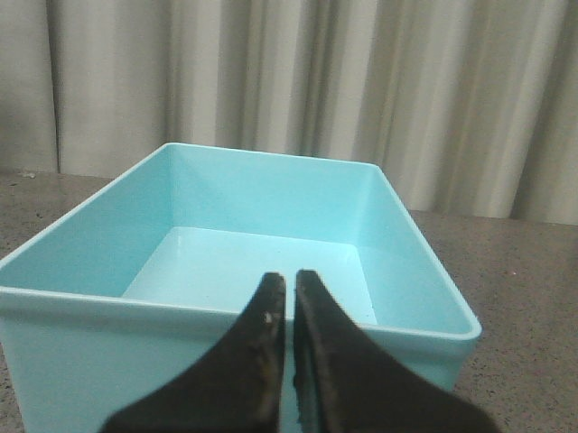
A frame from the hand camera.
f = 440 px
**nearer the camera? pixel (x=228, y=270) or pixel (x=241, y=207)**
pixel (x=228, y=270)

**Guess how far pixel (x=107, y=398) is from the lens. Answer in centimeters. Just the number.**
23.3

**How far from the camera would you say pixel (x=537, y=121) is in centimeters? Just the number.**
66.1

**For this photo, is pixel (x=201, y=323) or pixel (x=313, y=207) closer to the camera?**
pixel (x=201, y=323)

